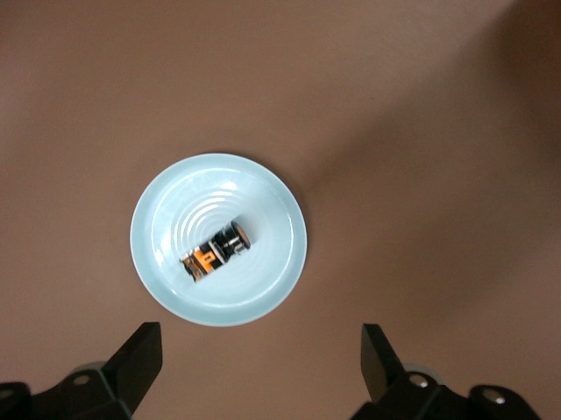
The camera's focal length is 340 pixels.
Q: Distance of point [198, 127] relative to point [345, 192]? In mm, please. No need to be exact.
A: approx. 172mm
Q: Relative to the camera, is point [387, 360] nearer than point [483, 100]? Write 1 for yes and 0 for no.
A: 1
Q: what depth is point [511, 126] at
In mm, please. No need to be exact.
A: approx. 362mm
